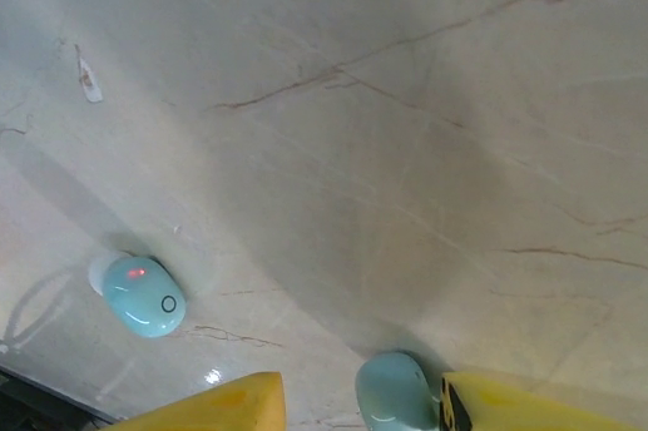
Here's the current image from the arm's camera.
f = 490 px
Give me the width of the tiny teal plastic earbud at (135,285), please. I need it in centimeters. 1.5
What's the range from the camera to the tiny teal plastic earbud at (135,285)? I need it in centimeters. 11.9
